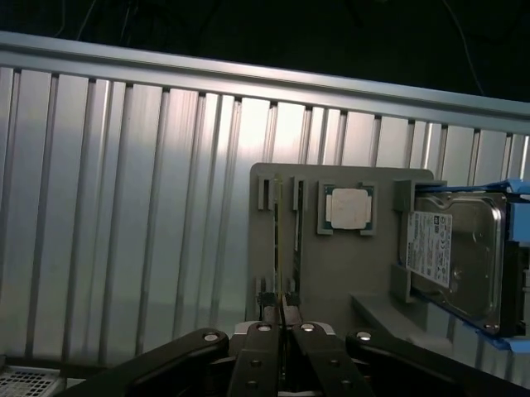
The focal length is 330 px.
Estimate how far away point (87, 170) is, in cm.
35.5
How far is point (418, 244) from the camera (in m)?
0.32
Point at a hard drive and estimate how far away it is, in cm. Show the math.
Pixel: (459, 254)
Opposite edges: (463, 192), (463, 319)
Span in the image = 319 - 192 = 127 px
Physical span ≈ 10.1 cm
Depth = focal length * physical span / span in the image = 330 * 10.1 / 127 = 26.2 cm
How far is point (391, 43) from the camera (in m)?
1.18
